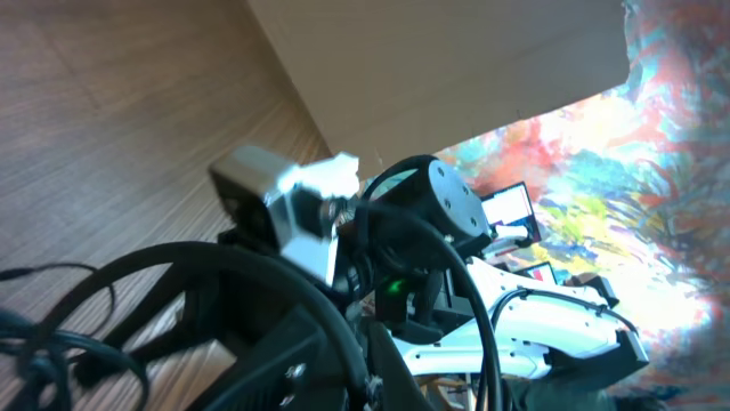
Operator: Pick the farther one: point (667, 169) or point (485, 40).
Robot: point (667, 169)
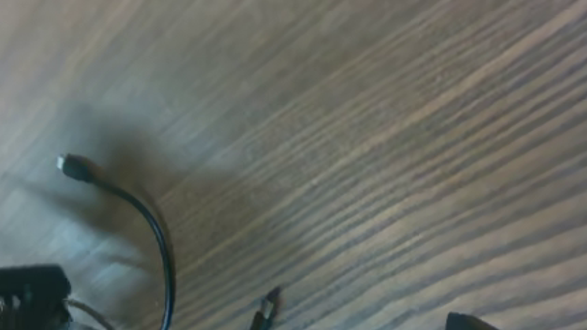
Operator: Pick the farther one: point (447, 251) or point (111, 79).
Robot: point (111, 79)
